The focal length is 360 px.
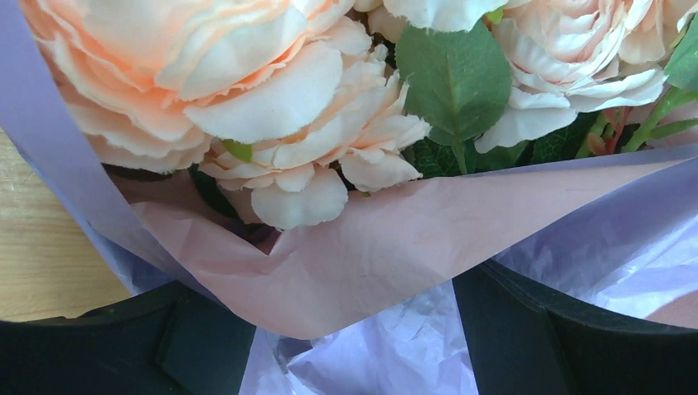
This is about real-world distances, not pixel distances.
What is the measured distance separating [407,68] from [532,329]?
0.070 m

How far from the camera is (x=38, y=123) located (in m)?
0.079

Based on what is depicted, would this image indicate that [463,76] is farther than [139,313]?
Yes

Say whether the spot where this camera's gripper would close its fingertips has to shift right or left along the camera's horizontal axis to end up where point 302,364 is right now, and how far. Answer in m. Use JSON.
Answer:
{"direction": "left", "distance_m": 0.023}

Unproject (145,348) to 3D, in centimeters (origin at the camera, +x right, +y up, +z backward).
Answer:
(-4.0, -2.8, -6.7)

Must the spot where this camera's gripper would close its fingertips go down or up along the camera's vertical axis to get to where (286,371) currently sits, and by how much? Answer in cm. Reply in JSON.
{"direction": "down", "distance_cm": 5.8}

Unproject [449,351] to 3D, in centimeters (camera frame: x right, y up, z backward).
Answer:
(4.3, -6.9, -16.2)

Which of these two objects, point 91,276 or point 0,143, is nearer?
point 0,143

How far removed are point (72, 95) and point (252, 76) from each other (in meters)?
0.040

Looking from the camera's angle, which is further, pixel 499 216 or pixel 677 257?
pixel 677 257

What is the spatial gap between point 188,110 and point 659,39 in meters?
0.132

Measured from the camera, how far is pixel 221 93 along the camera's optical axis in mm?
77

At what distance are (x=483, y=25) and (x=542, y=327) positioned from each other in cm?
7.2

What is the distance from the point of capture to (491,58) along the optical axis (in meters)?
0.093

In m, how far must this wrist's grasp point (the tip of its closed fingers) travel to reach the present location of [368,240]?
0.045

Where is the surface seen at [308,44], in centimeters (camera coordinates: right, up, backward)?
(-1.1, 3.6, -8.0)

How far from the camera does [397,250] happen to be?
10.4 centimetres

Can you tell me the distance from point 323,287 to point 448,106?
0.063m

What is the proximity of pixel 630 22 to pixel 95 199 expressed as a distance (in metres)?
0.149

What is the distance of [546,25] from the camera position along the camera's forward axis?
9.6 centimetres

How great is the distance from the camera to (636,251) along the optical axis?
143 millimetres

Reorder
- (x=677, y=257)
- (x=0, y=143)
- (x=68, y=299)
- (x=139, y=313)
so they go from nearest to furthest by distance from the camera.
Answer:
(x=139, y=313)
(x=0, y=143)
(x=68, y=299)
(x=677, y=257)

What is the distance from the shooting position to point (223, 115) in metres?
0.077

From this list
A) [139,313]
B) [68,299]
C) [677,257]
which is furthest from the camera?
[677,257]

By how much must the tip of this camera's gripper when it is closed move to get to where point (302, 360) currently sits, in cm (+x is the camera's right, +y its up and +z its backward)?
(-2.3, -5.2, -0.7)

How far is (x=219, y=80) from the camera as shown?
0.075 metres

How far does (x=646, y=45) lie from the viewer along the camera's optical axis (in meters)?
0.104
